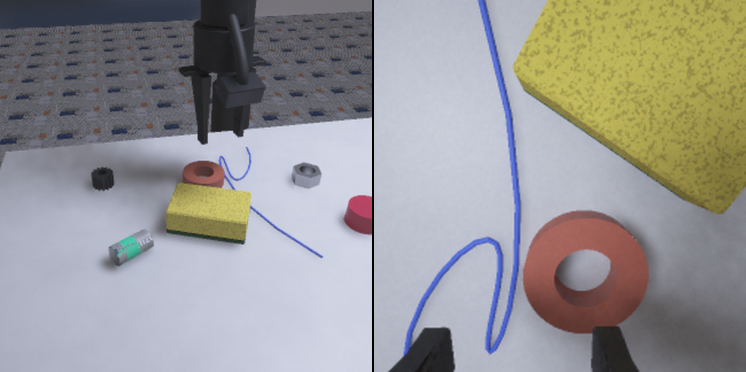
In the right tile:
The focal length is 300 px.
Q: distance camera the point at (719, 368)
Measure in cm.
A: 17.7cm.
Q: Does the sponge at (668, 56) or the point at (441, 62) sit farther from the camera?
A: The point at (441, 62).
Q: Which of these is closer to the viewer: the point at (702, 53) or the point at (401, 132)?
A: The point at (702, 53).
